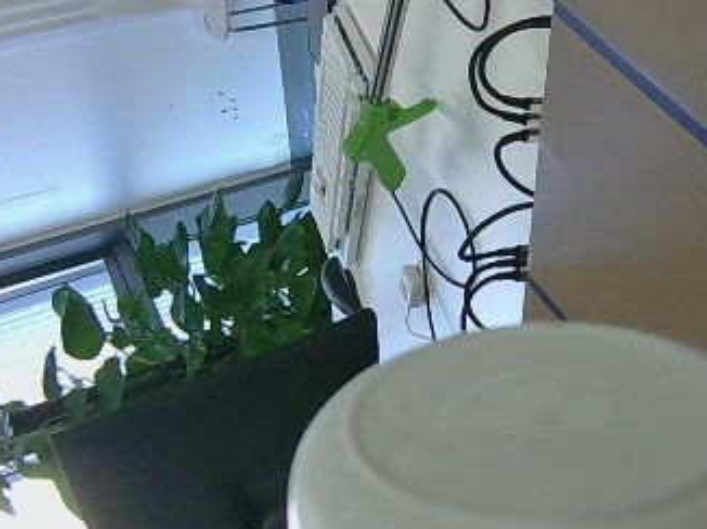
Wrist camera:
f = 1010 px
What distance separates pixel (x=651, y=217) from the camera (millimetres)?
It's about 595 millimeters away.
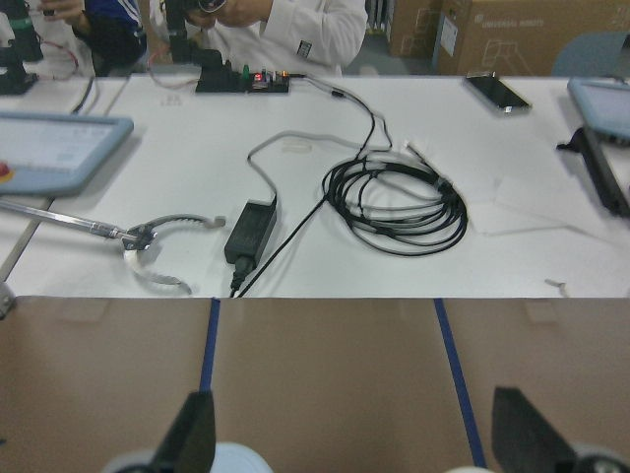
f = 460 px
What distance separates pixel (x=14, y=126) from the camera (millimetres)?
It's about 807 millimeters away.
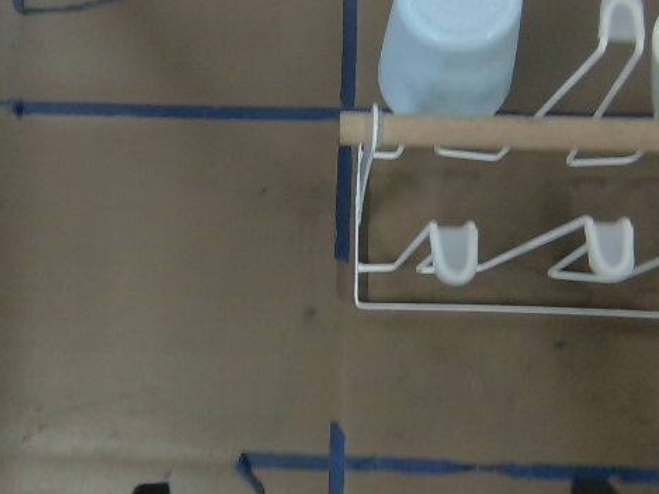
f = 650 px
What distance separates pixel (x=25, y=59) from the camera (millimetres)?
It's about 469 millimeters away.
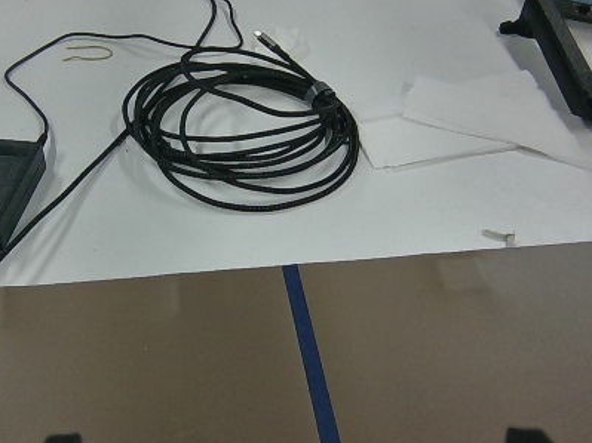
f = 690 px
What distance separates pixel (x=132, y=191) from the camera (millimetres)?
It's about 592 millimeters away.
